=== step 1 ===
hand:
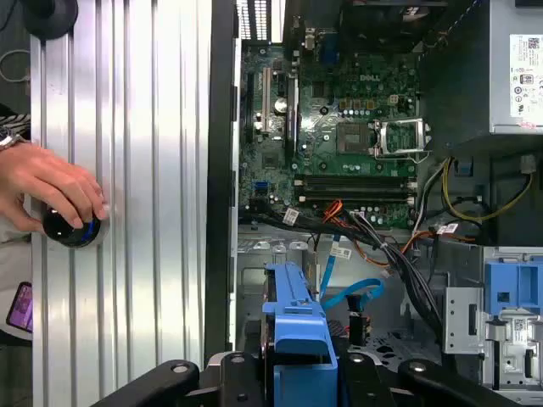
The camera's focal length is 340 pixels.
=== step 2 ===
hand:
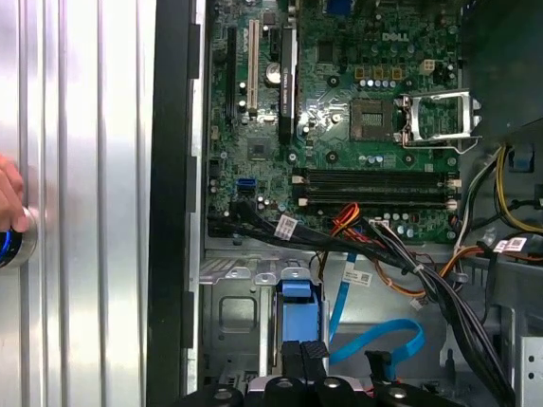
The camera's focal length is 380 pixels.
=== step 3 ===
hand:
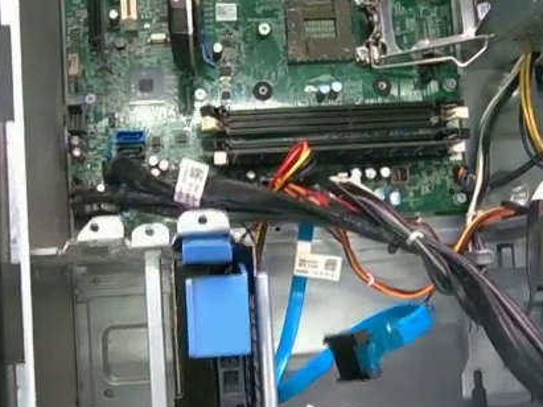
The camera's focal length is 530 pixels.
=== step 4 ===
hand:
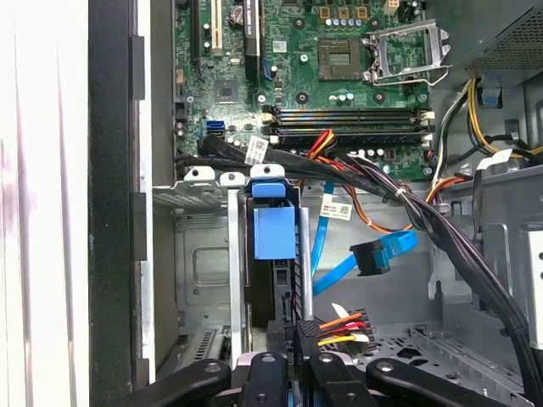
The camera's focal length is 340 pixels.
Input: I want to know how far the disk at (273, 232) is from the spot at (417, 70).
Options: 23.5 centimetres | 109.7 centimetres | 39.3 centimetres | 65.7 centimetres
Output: 23.5 centimetres
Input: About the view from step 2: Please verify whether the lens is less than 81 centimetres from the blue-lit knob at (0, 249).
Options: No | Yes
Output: Yes
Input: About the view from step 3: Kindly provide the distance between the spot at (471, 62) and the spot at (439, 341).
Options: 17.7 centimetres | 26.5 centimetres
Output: 17.7 centimetres
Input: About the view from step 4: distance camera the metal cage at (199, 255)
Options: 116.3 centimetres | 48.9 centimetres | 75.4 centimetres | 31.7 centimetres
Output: 31.7 centimetres
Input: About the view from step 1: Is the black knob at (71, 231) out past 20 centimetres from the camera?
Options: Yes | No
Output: Yes
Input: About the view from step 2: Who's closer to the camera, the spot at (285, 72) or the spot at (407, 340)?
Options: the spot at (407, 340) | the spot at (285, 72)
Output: the spot at (285, 72)
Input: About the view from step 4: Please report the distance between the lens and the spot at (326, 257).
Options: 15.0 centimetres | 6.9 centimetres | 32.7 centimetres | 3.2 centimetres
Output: 32.7 centimetres
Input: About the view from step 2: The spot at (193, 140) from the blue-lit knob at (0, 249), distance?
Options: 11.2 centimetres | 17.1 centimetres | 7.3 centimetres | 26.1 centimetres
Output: 26.1 centimetres
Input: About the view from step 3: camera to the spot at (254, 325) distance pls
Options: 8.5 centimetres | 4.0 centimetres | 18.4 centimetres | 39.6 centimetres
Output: 18.4 centimetres
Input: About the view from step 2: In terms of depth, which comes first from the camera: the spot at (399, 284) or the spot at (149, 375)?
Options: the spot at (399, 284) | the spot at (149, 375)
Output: the spot at (149, 375)
